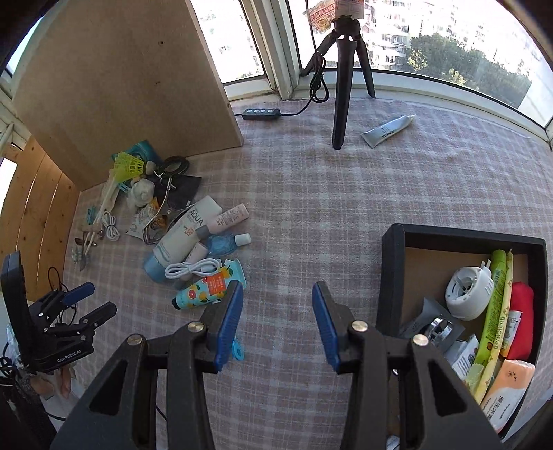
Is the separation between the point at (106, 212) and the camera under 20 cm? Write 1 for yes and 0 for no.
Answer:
0
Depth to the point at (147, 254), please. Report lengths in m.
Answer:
0.301 m
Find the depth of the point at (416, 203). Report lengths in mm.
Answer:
238 mm
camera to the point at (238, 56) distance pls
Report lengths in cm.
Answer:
30.5 cm
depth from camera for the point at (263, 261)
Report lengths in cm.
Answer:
25.8 cm
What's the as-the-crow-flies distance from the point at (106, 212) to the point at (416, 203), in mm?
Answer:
547 mm
